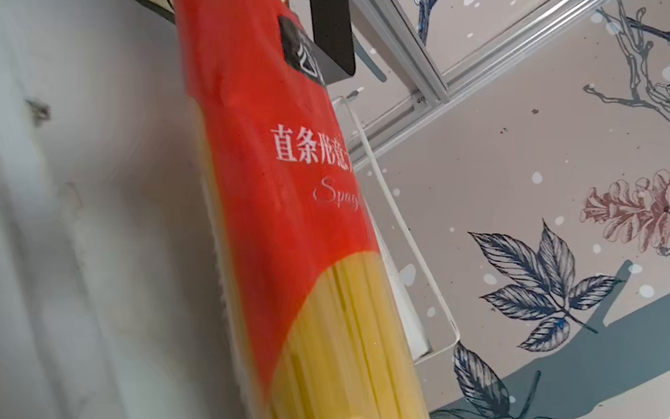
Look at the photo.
### Is the spot at [504, 366] nearer to the point the photo was taken from than the spot at [664, 334]? Yes or no?
No

### How much distance separates the camera from the spot at [663, 409]?
570 mm

### Distance from camera to the spot at [622, 40] minus distance to the spot at [285, 242]: what is it?
523 mm

